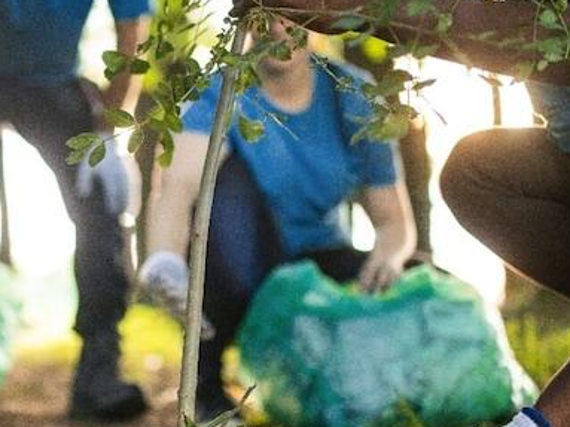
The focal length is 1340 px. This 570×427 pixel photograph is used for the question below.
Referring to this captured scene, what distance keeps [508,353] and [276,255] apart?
853 millimetres

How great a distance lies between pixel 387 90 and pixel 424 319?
1.79 meters

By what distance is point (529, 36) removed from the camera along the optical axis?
1.83 m

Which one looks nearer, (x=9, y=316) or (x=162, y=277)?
(x=162, y=277)

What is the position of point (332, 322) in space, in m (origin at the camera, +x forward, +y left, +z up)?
(3.46, -0.12, -0.28)

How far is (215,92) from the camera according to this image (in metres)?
3.83

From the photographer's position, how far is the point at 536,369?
13.0ft

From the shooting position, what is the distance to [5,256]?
291 inches

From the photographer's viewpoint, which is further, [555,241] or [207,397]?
[207,397]

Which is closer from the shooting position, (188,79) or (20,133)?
(188,79)

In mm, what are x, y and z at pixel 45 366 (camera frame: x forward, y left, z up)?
(6487, 1168, -751)

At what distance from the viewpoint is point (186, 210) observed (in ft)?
12.4

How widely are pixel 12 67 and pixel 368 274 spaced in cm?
124

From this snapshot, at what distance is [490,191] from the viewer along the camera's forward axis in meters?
2.53

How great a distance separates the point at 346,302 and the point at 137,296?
0.59 meters

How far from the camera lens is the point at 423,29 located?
173 cm

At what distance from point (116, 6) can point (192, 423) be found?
2498 millimetres

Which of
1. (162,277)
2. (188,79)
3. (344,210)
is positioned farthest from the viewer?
(344,210)

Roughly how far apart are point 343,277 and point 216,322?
41cm

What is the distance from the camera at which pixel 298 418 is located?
347 cm

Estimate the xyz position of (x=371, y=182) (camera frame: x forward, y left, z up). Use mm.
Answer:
(4021, -254, 94)

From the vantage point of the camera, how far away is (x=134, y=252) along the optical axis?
4.35 m

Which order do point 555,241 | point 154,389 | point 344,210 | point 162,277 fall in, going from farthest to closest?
point 154,389, point 344,210, point 162,277, point 555,241
